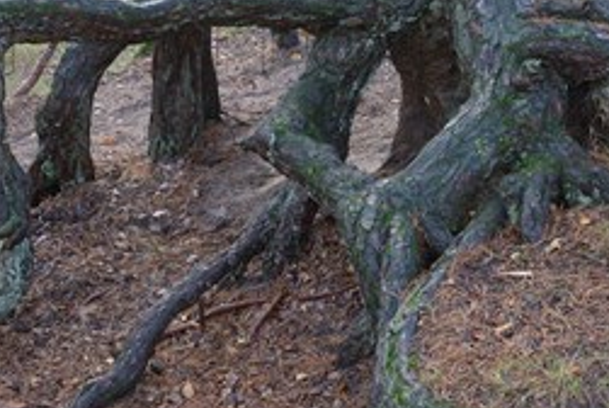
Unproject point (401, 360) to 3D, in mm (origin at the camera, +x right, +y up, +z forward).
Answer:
(315, -506, 4455)

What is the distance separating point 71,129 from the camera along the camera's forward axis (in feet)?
24.6

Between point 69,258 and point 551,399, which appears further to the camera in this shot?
point 69,258

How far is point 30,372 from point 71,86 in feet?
5.97

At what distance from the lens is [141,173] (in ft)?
25.7

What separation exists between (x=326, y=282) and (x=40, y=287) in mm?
1491

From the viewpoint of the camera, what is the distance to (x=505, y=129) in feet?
17.3

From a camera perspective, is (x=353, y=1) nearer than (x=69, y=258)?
Yes

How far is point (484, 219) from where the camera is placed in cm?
513

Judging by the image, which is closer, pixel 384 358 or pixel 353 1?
pixel 384 358

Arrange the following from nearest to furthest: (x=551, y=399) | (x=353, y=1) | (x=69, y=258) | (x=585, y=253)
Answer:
1. (x=551, y=399)
2. (x=585, y=253)
3. (x=353, y=1)
4. (x=69, y=258)

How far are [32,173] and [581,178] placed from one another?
3490mm

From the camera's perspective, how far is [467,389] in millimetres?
4195

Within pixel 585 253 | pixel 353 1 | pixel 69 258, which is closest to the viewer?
pixel 585 253

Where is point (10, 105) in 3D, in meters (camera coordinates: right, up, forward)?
(-2.35, 0.80, 11.31)

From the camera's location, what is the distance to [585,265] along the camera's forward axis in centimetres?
475

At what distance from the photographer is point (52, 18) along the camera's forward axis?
19.2 ft

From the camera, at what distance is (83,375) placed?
19.9 feet

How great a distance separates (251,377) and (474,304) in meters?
1.35

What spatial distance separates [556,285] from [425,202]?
0.73 metres

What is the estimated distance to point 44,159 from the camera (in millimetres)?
7579

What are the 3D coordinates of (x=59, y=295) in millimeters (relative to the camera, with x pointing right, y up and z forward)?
(-1150, -425, 6674)

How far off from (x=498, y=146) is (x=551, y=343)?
1130 mm
